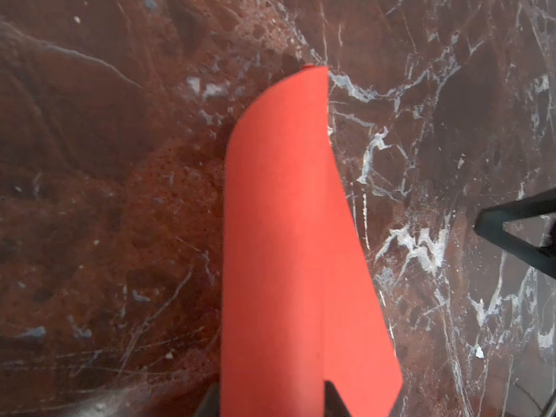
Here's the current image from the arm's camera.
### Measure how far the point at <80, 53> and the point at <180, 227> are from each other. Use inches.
2.6 in

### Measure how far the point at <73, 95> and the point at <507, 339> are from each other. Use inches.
15.9 in

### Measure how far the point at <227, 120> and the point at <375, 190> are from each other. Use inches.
4.1 in

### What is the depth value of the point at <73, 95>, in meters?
0.106 m

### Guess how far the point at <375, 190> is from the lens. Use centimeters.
19.9 cm

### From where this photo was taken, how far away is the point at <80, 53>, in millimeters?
107 mm

